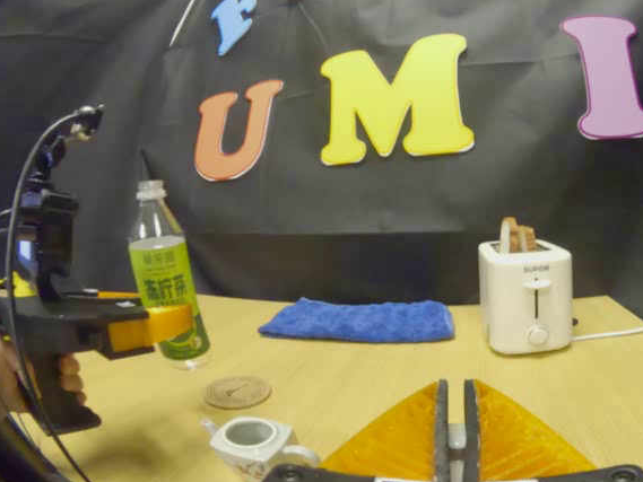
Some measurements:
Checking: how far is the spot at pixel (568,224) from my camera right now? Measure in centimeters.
54 centimeters.
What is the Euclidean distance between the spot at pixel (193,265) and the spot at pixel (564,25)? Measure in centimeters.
About 116 centimeters.
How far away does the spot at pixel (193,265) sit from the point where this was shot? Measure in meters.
Maybe 1.05 meters.
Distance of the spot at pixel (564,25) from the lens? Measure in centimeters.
About 46 centimeters.
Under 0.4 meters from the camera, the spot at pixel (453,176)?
No.
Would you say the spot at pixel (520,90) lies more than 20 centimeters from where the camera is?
Yes.
